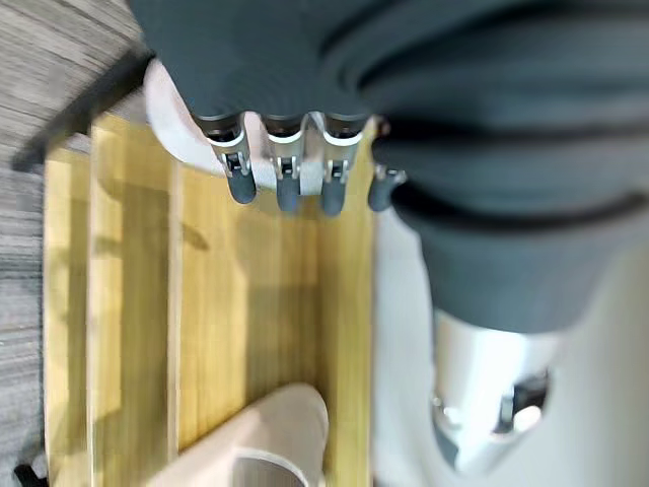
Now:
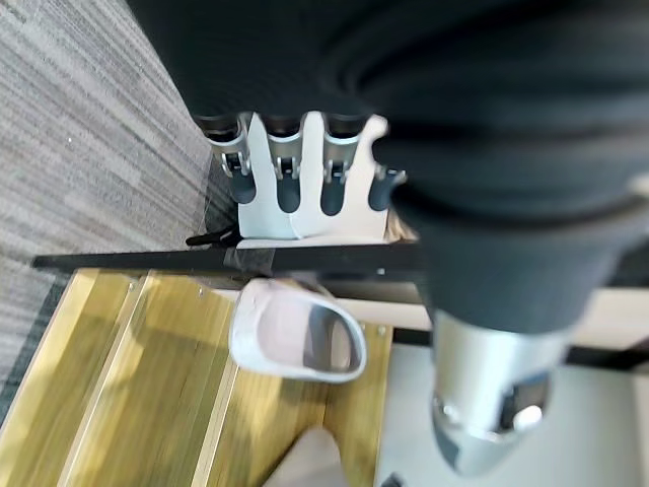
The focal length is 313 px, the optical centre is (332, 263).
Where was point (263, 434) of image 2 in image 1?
[242, 245]
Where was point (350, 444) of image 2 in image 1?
[348, 259]
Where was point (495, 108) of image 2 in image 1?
on the gripper
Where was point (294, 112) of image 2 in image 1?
on the gripper
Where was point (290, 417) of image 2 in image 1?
[273, 234]
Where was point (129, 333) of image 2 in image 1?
[98, 189]
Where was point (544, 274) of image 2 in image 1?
on the gripper
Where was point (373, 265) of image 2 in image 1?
out of view
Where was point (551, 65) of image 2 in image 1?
on the gripper
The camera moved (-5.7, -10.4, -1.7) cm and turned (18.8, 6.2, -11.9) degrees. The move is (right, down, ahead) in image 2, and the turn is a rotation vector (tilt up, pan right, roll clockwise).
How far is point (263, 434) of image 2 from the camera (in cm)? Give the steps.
Same point in image 1: (242, 245)
Lens distortion: small
Corrected for the turn = (242, 245) rotated by (-18.8, -6.2, 11.9) degrees = (196, 327)
Disparity in y = 327 - 434 = -107 px
Pixels from centre = 327 - 263 = 64 px
Depth = (focal length * move down - pixels from centre * move ahead) / disparity = (313 * (-10.4) - 64 * (-1.7)) / (-107) = (-3255.2 - (-108.8)) / (-107) = -3146.4 / (-107) = 29.4 cm
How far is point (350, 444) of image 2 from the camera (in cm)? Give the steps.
Same point in image 1: (348, 259)
Lens distortion: small
Corrected for the turn = (348, 259) rotated by (-18.8, -6.2, 11.9) degrees = (303, 364)
Disparity in y = 364 - 444 = -80 px
Pixels from centre = 364 - 263 = 101 px
Depth = (focal length * move down - pixels from centre * move ahead) / disparity = (313 * (-10.4) - 101 * (-1.7)) / (-80) = (-3255.2 - (-171.7)) / (-80) = -3083.5 / (-80) = 38.5 cm
